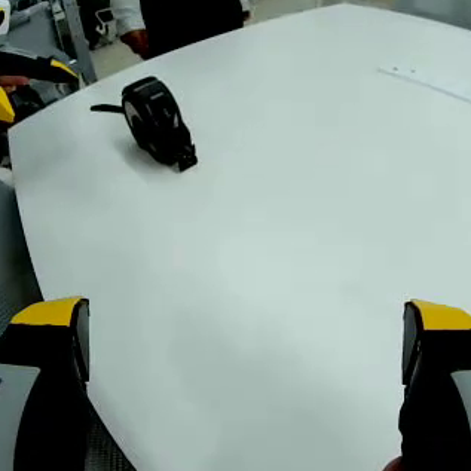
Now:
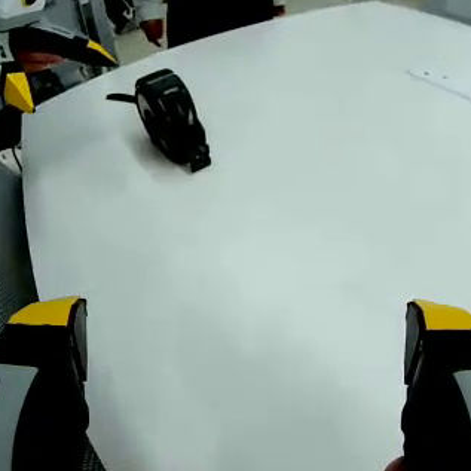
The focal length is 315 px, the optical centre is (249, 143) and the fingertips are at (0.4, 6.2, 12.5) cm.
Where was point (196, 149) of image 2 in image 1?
[183, 149]
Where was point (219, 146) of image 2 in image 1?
[204, 147]
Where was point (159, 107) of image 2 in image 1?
[147, 112]
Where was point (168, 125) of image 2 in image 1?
[156, 129]
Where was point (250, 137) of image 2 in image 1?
[234, 137]
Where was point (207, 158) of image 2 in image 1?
[193, 157]
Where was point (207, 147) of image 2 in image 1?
[193, 147]
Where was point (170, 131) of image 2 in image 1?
[157, 135]
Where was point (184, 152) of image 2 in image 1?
[172, 153]
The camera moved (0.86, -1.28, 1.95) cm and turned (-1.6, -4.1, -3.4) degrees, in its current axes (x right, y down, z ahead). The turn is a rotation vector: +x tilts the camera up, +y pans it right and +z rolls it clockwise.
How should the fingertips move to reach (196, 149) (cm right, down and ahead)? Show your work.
Match in image 1: (183, 149)
Lens distortion: small
With the camera's turn undone = (183, 149) rotated by (1.6, 4.1, 3.4) degrees = (206, 137)
Disparity in y = 137 - 149 = -12 px
Pixels from centre = 137 - 143 = -6 px
Depth = (focal length · move down - pixels from centre · move ahead) / disparity = (315 · (-1.28) - (-6) · 1.95) / (-12) = (-403.2 - (-11.7)) / (-12) = -391.5 / (-12) = 32.6 cm
Right of the camera = (x - centre x) · depth / focal length = (196 - 249) · 32.6 / 315 = -5.5 cm
Down from the camera = (y - centre y) · depth / focal length = (149 - 143) · 32.6 / 315 = 0.6 cm
Offset = (right, down, depth) - fingertips = (-5.5, 0.6, 32.6) - (0.4, 6.2, 12.5) = (-5.9, -5.6, 20.1) cm
Would the fingertips close on that exact spot? no
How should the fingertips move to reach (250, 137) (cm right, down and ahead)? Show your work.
Match in image 1: (234, 137)
Lens distortion: small
With the camera's turn undone = (234, 137) rotated by (1.6, 4.1, 3.4) degrees = (257, 128)
Disparity in y = 128 - 137 = -9 px, too small to triangulate
Estimated depth ≈ 36.5 cm
Right of the camera = (x - centre x) · depth / focal length = (250 - 249) · 36.5 / 315 = 0.1 cm
Down from the camera = (y - centre y) · depth / focal length = (137 - 143) · 36.5 / 315 = -0.7 cm
Offset = (right, down, depth) - fingertips = (0.1, -0.7, 36.5) - (0.4, 6.2, 12.5) = (-0.3, -6.9, 24.0) cm
Would the fingertips close on that exact spot? no
